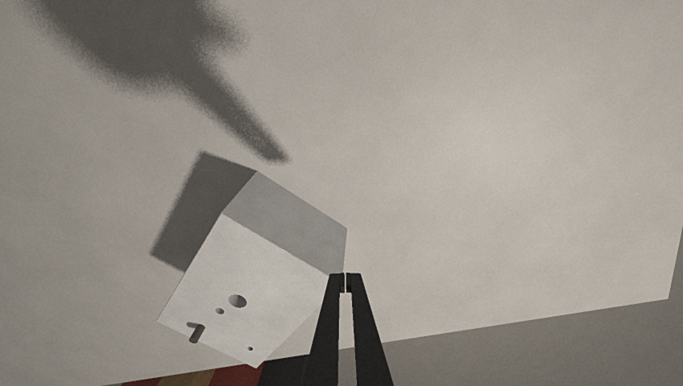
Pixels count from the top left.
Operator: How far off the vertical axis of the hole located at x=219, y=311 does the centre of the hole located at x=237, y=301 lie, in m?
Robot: 0.020
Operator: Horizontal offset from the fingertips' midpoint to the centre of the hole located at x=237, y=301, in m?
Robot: 0.104
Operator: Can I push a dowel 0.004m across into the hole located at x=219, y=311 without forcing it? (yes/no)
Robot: Yes
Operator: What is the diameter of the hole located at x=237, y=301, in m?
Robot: 0.014
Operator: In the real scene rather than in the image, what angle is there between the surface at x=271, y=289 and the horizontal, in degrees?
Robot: 0
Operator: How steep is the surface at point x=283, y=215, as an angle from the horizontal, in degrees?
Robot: 90
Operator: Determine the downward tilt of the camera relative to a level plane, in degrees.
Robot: 62
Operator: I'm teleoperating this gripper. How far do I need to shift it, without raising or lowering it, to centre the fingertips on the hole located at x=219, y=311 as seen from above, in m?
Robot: 0.125
